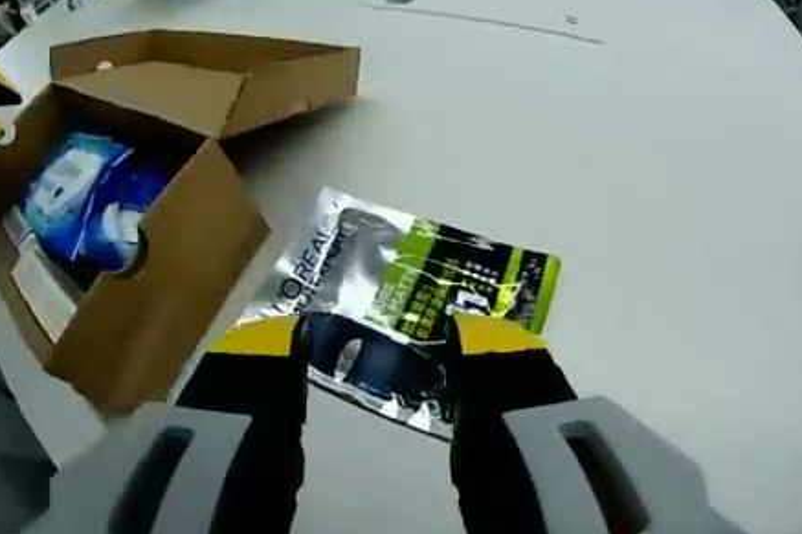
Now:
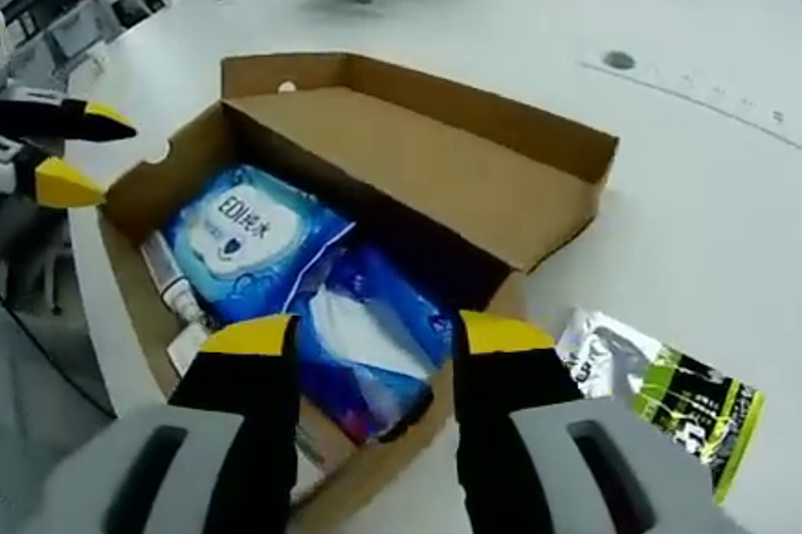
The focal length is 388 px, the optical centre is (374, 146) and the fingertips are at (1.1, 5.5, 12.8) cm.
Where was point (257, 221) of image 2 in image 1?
[76, 169]
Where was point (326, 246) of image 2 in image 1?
[111, 169]
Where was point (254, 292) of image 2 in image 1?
[69, 220]
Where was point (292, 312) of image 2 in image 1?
[89, 222]
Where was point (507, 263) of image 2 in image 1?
[205, 135]
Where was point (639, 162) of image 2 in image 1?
[401, 73]
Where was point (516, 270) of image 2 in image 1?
[209, 138]
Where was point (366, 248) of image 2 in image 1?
[147, 171]
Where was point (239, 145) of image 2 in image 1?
[67, 118]
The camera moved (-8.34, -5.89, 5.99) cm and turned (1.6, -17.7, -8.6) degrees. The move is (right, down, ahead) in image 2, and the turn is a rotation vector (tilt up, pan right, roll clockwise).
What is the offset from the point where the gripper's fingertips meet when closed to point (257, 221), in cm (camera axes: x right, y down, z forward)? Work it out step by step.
In image 1: (76, 169)
Lens distortion: too large to triangulate
Depth ~ 26.9 cm
Right of the camera ~ -8.5 cm
Down from the camera ~ 5.4 cm
From the fingertips = (right, down, depth) - fingertips = (-8.5, 5.4, 26.9) - (1.1, 5.5, 12.8) = (-9.6, -0.1, 14.1) cm
Would closing now pinch that exact spot? no
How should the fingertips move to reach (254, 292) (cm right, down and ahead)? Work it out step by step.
In image 1: (69, 220)
Lens distortion: too large to triangulate
Depth ~ 22.1 cm
Right of the camera ~ -7.5 cm
Down from the camera ~ 9.1 cm
From the fingertips = (right, down, depth) - fingertips = (-7.5, 9.1, 22.1) - (1.1, 5.5, 12.8) = (-8.6, 3.6, 9.3) cm
Would closing now pinch that exact spot? no
